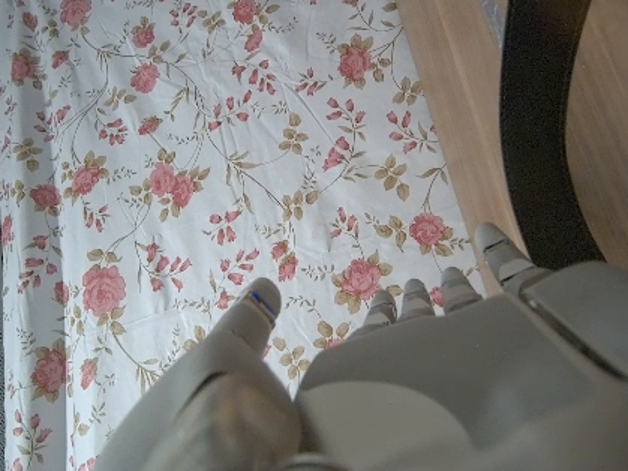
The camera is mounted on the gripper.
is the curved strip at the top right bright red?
no, it's black
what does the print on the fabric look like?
It has pink roses and buds with olive-brown leaves and curling stems on a white background.
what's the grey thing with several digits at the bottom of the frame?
a robot hand
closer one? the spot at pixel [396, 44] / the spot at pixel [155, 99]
The spot at pixel [396, 44].
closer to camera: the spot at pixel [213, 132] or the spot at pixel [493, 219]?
The spot at pixel [493, 219].
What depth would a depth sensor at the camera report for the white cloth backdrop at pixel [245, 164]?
Roughly 57.8 centimetres.
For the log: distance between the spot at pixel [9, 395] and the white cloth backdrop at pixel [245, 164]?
Roughly 53.9 centimetres.
